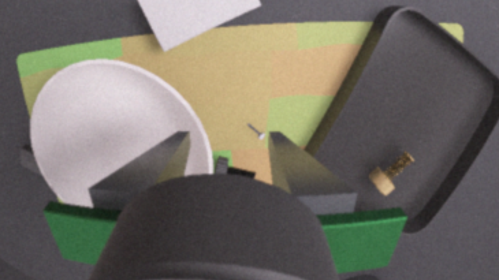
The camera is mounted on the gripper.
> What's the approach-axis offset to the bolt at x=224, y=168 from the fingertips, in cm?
Estimated 10.6 centimeters.
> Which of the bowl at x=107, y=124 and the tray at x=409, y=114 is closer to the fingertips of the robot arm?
the bowl
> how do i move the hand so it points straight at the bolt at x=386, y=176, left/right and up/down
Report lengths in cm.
Move 15.6 centimeters to the right and 9.8 centimeters down to align with the bolt at x=386, y=176.
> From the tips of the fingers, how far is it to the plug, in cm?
Close to 27.8 centimeters.
